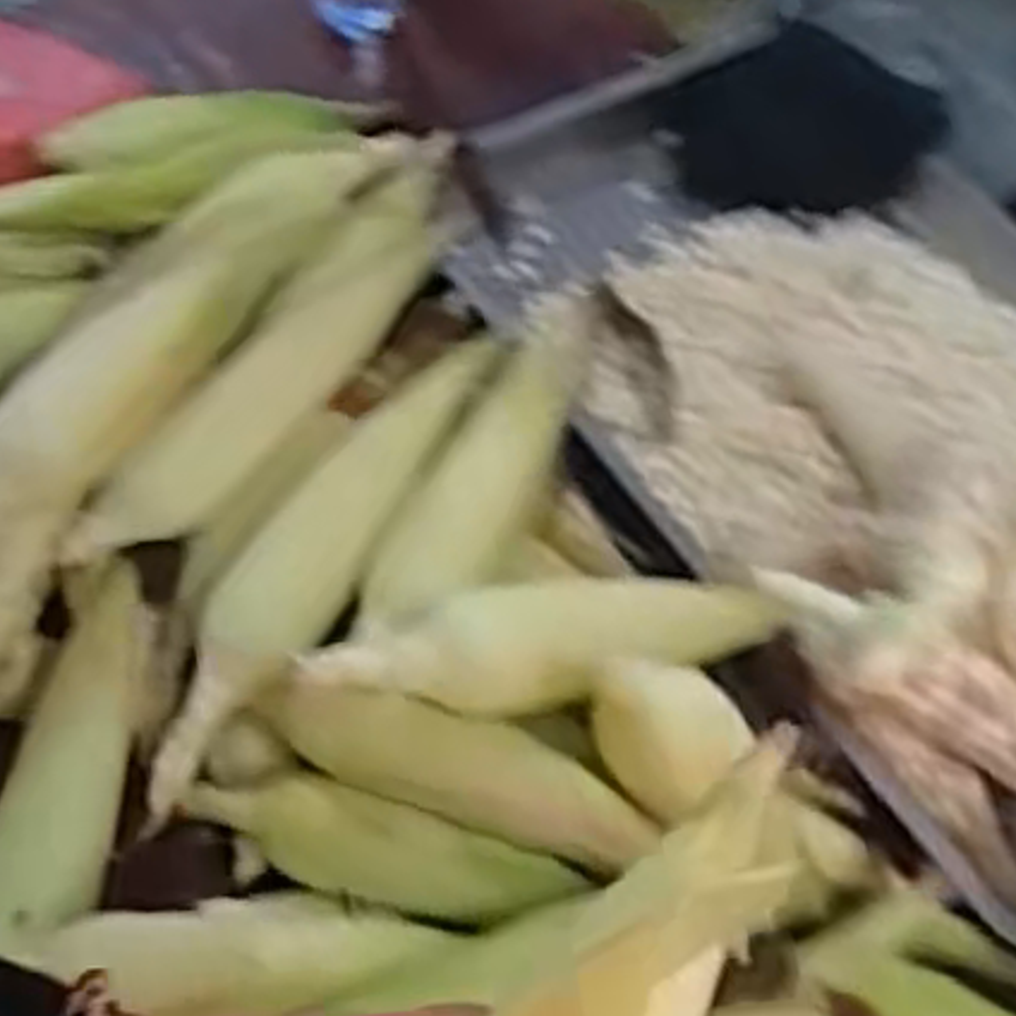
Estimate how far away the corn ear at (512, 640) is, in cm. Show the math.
Opposite edges: (302, 678), (784, 609)
Physical span: about 23.1 cm
Span in the image = sqrt((784 - 302)^2 + (678 - 609)^2) = 487 px
Focal length: about 1540 px
Depth = focal length * physical span / span in the image = 1540 * 23.1 / 487 = 73.0 cm
